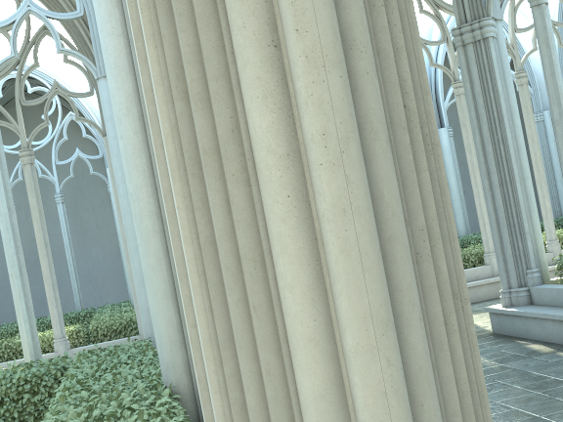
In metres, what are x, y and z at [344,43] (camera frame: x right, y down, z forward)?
(0.15, -0.39, 2.02)

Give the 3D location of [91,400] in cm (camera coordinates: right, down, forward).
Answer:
(-134, 134, 606)

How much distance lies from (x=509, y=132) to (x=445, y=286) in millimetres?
9363

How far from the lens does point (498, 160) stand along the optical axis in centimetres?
1121

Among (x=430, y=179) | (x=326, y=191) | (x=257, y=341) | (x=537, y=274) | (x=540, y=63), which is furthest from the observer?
(x=540, y=63)

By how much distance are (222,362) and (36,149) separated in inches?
863

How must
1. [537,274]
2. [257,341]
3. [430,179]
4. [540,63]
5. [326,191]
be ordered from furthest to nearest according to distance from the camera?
[540,63] → [537,274] → [430,179] → [257,341] → [326,191]

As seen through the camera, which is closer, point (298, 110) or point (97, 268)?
point (298, 110)

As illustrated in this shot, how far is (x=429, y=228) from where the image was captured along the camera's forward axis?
216cm

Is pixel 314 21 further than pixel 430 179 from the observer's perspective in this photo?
No

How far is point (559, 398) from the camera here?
7.33 metres

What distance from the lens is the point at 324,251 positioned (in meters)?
1.95

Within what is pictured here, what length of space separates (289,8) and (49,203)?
85.8ft

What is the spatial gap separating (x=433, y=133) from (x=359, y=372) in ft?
2.30

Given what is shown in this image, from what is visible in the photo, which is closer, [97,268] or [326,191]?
[326,191]

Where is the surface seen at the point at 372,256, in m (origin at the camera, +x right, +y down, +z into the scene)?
(0.20, 0.10, 1.91)

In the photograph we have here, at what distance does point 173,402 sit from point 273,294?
11.2ft

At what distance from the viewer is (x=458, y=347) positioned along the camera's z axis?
7.08 ft

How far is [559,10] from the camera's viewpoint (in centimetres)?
2484

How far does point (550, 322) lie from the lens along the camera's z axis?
32.9 feet

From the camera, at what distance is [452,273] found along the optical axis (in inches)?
87.1

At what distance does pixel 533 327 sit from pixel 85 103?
16036 mm

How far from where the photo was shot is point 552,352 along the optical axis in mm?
9471
